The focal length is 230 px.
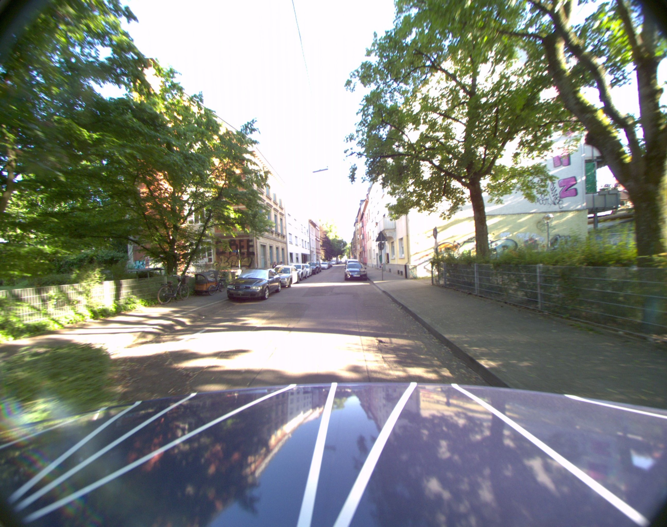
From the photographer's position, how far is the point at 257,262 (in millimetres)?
20412

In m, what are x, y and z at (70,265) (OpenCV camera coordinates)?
(-23.36, -0.01, 20.67)

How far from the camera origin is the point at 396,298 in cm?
954

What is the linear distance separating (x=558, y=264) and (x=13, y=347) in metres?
12.4

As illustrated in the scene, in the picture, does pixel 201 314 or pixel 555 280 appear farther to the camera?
pixel 201 314

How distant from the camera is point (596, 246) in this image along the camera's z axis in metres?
4.44

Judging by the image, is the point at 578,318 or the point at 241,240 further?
the point at 241,240

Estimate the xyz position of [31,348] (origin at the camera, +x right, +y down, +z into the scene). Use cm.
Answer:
(-684, 184, 528)

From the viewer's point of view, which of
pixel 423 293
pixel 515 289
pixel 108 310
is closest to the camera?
pixel 515 289

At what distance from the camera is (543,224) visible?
15.0m

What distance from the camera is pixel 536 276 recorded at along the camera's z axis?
5.42 metres

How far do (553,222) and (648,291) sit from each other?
1537 cm

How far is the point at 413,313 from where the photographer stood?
271 inches

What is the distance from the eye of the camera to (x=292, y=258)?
3443 centimetres

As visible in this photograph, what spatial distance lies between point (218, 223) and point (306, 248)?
28.2 meters

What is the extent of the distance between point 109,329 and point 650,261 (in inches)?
474

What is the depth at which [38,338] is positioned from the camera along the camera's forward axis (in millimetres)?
5637

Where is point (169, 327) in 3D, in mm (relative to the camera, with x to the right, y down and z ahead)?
(-4819, 1774, 6826)

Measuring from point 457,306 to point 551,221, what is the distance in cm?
1330

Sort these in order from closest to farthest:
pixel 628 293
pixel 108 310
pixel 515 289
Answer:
pixel 628 293 < pixel 515 289 < pixel 108 310

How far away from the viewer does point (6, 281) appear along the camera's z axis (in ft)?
24.4

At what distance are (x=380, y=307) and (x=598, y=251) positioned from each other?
18.6 ft

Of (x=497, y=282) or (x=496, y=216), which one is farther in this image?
(x=496, y=216)
